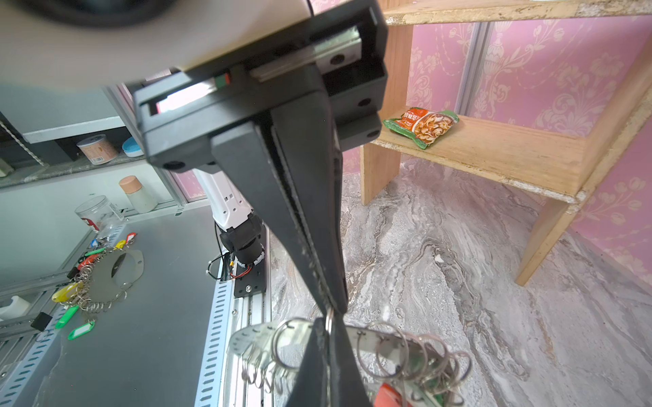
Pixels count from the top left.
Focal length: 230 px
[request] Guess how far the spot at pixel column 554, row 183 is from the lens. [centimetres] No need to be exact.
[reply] 35
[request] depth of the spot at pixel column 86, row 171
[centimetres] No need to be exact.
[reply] 74
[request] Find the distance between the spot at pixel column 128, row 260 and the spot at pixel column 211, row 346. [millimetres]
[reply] 386
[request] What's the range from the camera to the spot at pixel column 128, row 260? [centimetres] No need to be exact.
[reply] 63
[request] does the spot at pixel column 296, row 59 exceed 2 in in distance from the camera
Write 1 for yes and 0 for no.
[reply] 1
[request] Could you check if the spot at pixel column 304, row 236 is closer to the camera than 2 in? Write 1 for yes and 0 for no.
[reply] 0
